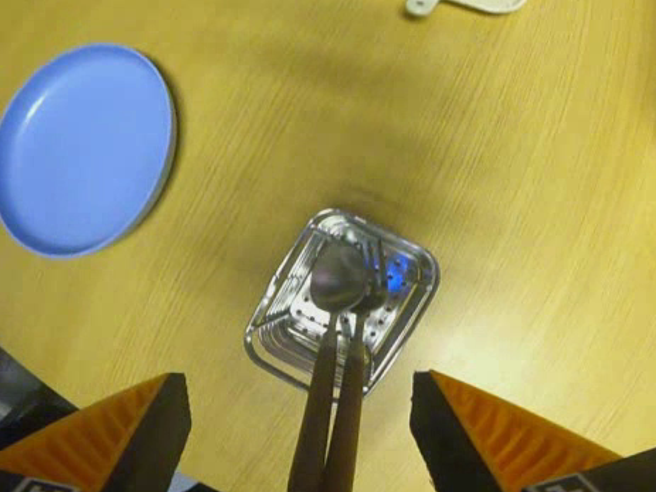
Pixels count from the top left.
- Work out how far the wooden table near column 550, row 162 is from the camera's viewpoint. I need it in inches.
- Looks like 12.1 inches.
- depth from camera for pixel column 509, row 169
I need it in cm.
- It's roughly 31.2 centimetres from the lens.
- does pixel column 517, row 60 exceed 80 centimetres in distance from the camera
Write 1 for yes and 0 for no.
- 0
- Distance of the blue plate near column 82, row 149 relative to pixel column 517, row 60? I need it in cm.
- Somewhere around 37.5 centimetres.
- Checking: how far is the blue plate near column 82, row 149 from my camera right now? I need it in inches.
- Around 14.1 inches.
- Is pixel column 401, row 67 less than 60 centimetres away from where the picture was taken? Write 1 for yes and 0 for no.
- 1
